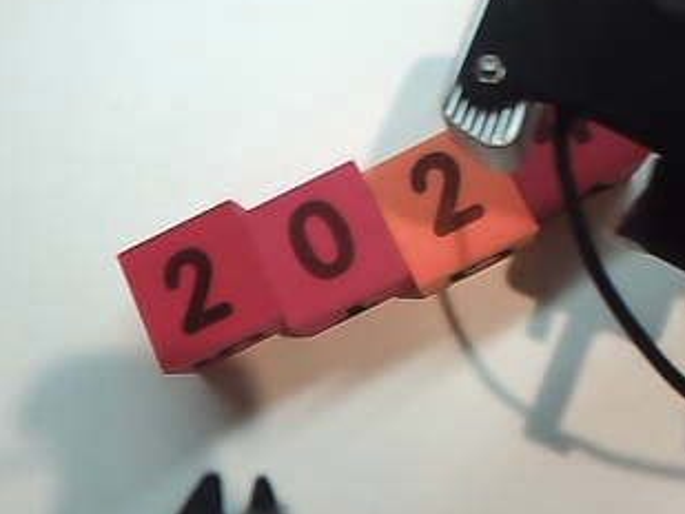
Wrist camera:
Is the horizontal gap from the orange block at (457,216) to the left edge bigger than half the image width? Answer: Yes.
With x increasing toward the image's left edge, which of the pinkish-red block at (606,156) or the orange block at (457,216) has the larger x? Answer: The orange block.
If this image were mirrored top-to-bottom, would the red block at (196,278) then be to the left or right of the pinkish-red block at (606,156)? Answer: Left.
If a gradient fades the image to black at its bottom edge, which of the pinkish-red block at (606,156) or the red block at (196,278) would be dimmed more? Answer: The red block.
